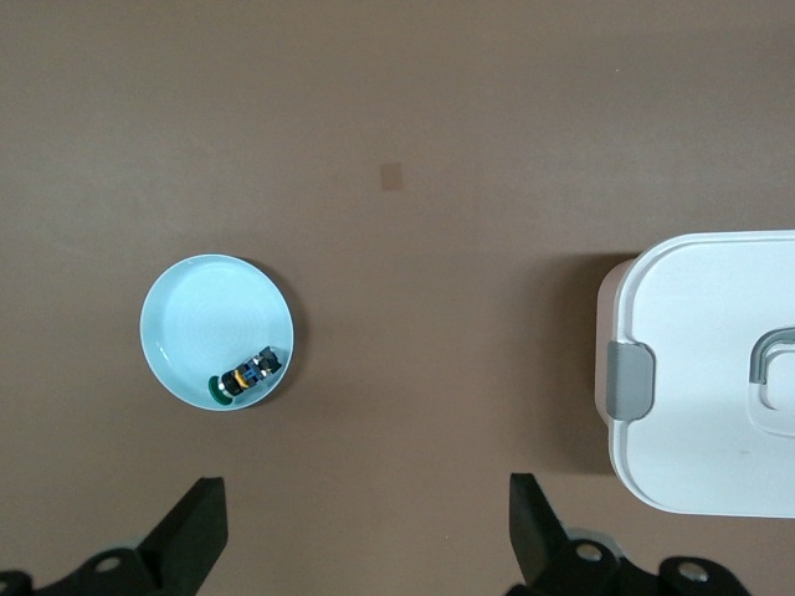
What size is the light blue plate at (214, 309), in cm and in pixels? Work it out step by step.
True size ≈ 18.2 cm
Edge pixels: (217, 255), (217, 410)
Apparent size = 410 − 255 = 155 px
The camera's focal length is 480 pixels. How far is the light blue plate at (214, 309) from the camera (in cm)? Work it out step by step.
Distance from the camera = focal length × true size / apparent size = 480 × 18.2 / 155 = 56.4 cm
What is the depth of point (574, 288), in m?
0.533
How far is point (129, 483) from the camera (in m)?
0.610
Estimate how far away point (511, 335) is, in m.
0.546
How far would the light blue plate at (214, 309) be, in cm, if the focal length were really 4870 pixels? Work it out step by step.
Distance from the camera = focal length × true size / apparent size = 4870 × 18.2 / 155 = 571.8 cm
